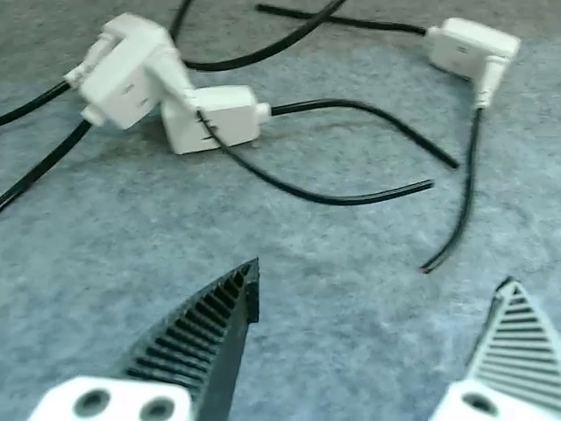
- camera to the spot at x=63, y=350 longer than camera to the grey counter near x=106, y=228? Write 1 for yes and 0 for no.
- 0
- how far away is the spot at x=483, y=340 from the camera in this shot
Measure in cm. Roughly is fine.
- 8 cm
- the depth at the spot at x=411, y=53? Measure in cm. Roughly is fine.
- 29 cm
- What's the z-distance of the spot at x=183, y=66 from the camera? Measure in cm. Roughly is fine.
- 20 cm
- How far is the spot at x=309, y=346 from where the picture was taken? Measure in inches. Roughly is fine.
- 7 in
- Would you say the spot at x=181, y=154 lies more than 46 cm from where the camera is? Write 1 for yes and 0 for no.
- 0
